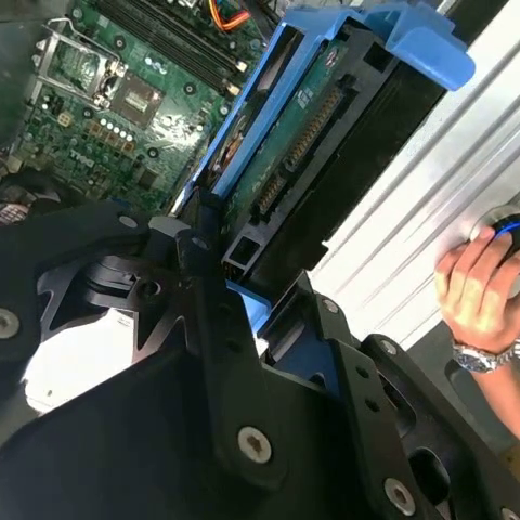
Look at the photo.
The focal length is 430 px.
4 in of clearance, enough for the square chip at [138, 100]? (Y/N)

Y.

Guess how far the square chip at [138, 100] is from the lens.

Around 41.7 cm.

